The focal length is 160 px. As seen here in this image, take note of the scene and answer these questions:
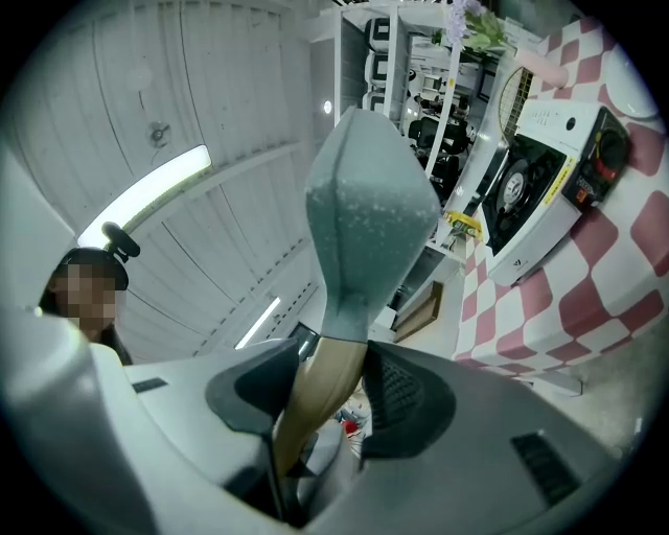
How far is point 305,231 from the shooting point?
323.9 cm

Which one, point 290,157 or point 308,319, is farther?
point 308,319

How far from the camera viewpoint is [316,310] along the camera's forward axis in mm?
4171

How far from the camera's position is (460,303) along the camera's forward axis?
5.644ft

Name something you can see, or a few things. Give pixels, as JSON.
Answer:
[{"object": "stove", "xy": [539, 198]}, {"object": "pan", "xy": [365, 209]}]

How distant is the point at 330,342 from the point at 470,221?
56.5 cm

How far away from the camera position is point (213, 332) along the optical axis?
2.055 metres

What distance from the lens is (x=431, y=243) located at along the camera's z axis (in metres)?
1.434

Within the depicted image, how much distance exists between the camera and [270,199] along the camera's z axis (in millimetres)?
2085

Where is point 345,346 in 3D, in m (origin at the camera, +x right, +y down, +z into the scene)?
(0.006, 0.039, 0.071)

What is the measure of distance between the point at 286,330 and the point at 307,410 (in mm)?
4464

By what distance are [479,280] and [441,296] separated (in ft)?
7.800

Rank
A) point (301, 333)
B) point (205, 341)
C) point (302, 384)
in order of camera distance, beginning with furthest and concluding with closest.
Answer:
point (301, 333) > point (205, 341) > point (302, 384)

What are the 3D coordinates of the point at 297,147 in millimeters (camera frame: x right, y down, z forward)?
(-503, -1647, 1909)

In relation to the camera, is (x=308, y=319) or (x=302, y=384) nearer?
(x=302, y=384)

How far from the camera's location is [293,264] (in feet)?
10.468

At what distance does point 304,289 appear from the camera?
172.25 inches

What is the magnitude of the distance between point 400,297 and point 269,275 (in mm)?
3476
